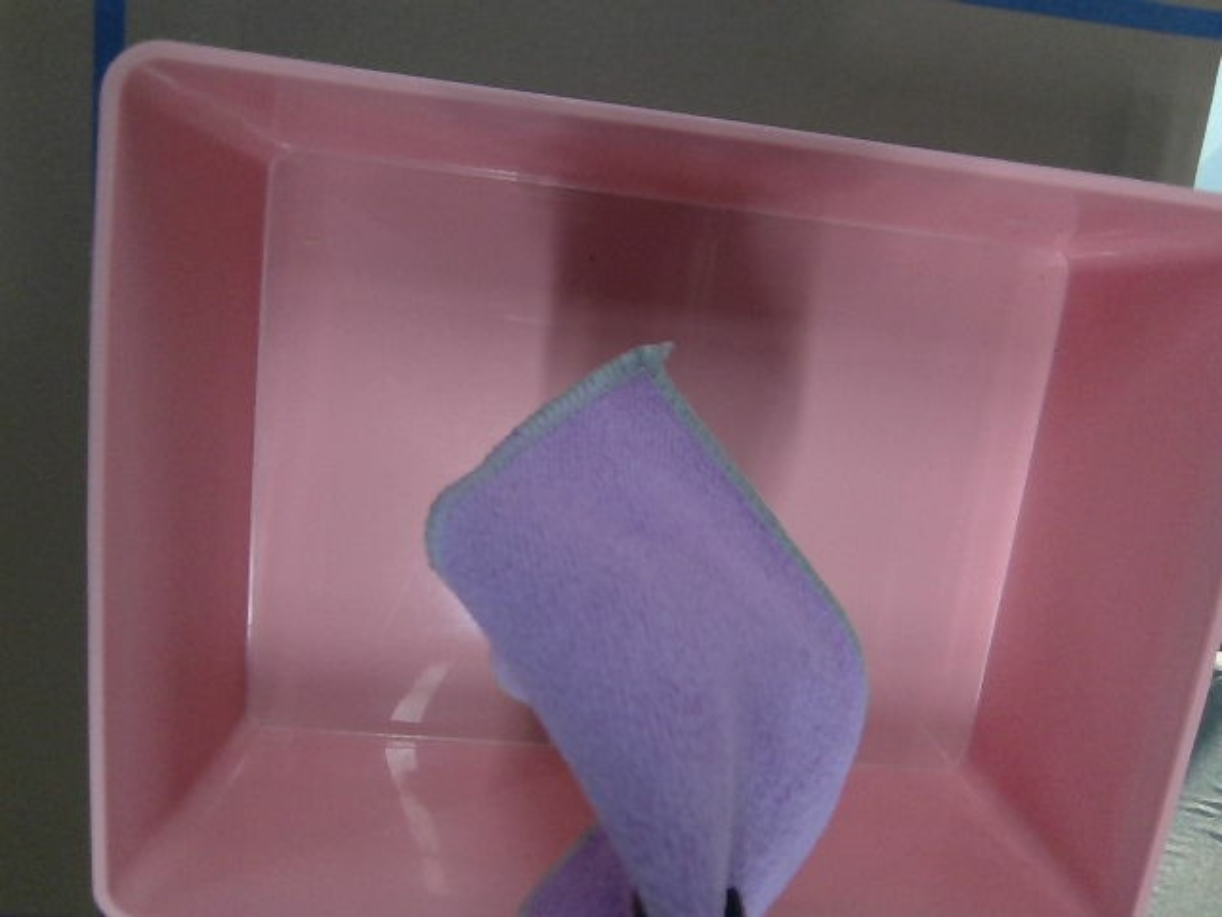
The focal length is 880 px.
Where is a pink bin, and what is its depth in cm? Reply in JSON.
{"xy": [951, 358], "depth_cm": 34.4}
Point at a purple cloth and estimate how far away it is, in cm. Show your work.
Location: (684, 658)
Edge pixels: (510, 682), (832, 597)
Span in pixels = √((832 − 510)² + (682 − 597)²) = 333 px
Real span ≈ 7.7 cm
Distance from the camera = focal length × real span / span in pixels = 880 × 7.7 / 333 = 20.3 cm
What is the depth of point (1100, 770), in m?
0.31
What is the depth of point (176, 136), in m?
0.24
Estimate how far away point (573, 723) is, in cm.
19.2
